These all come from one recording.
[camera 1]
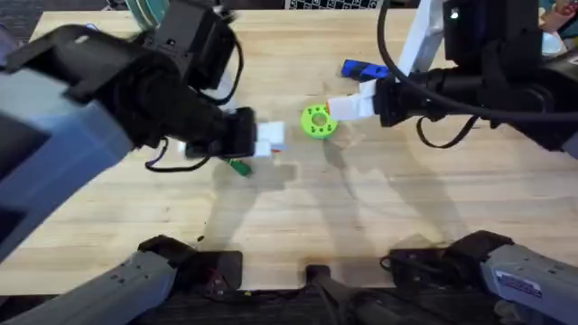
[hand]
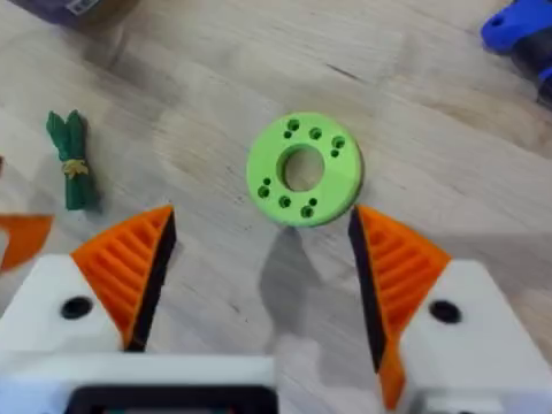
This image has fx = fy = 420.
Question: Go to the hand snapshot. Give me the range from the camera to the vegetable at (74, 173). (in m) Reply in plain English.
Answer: The distance from the camera to the vegetable at (74, 173) comes out to 0.380m.

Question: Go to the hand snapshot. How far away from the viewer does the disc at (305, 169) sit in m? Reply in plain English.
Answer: The scene depth at the disc at (305, 169) is 0.342m.

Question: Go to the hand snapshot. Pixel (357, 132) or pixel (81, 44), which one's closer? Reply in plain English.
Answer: For pixel (81, 44) versus pixel (357, 132), closer to the camera is pixel (357, 132).

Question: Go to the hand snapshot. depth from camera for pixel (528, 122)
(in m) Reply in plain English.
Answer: Pixel (528, 122) lies at roughly 0.303m from the camera.

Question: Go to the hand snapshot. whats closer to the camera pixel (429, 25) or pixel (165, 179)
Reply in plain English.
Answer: Of pixel (429, 25) and pixel (165, 179), the lower depth value goes to pixel (429, 25).

